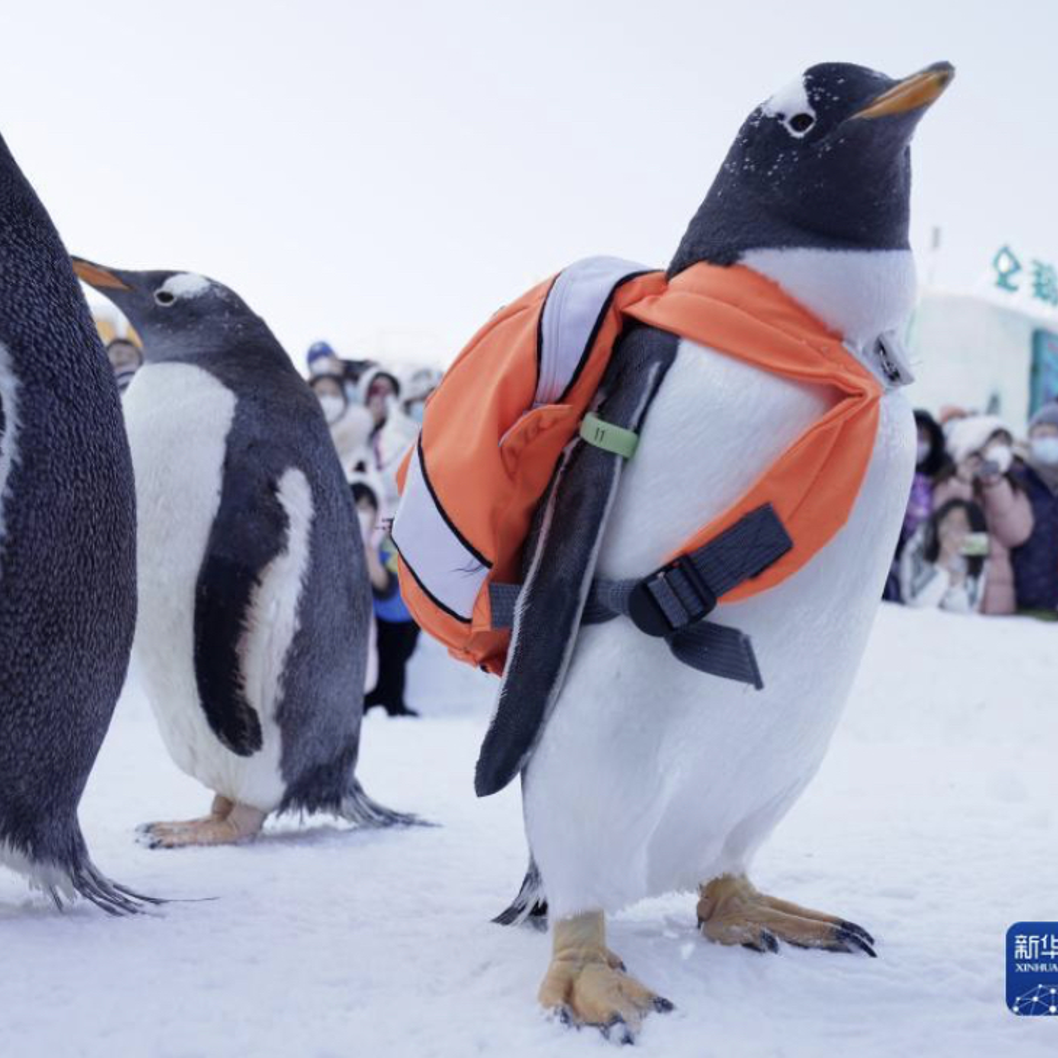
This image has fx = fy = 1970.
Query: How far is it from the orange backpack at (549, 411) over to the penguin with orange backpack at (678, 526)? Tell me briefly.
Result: About 0.12 m apart.
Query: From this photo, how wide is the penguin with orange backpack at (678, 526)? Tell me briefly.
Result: Approximately 0.34 m.
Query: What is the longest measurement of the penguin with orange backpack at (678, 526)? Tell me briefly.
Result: Looks like 0.67 m.
